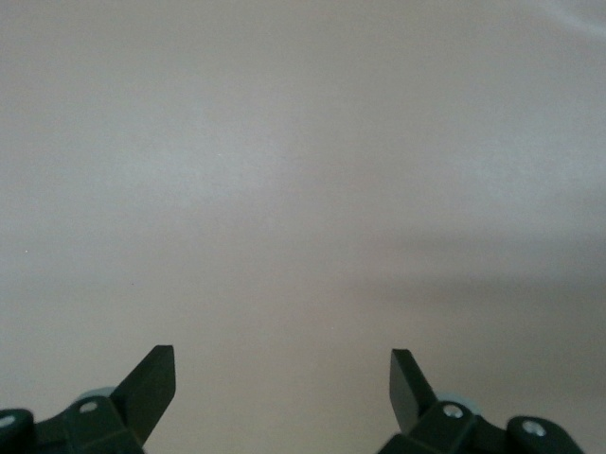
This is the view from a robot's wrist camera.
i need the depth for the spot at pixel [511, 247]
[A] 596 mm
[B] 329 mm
[A] 596 mm
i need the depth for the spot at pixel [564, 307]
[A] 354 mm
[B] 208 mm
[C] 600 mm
[C] 600 mm
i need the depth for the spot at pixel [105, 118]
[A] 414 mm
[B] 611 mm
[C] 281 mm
[B] 611 mm
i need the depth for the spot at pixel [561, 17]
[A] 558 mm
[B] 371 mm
[A] 558 mm
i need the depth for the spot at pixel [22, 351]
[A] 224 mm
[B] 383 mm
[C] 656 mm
[C] 656 mm
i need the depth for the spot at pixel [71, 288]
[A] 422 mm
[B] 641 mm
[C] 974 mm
[B] 641 mm
